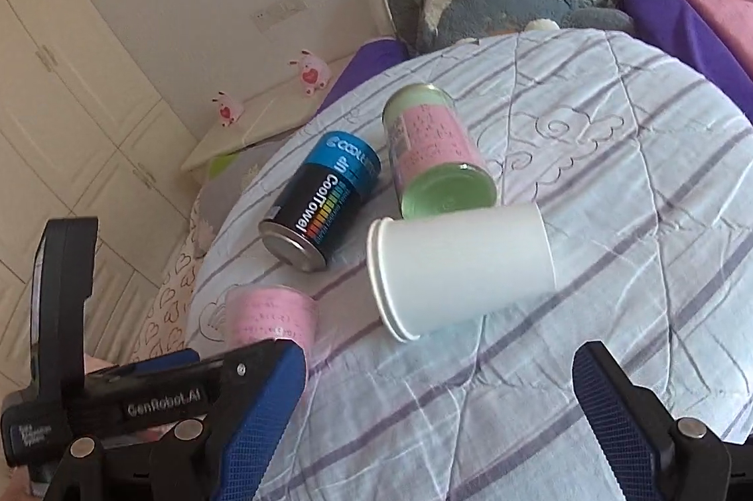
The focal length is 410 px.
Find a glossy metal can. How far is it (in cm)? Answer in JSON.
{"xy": [322, 203], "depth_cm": 31.0}
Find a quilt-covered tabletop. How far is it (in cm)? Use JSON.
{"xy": [676, 250], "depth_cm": 21.3}
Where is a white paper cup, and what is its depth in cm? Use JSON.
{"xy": [460, 266], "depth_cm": 20.6}
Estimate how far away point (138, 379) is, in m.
0.13
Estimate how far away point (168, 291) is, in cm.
130.6
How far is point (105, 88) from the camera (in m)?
1.40
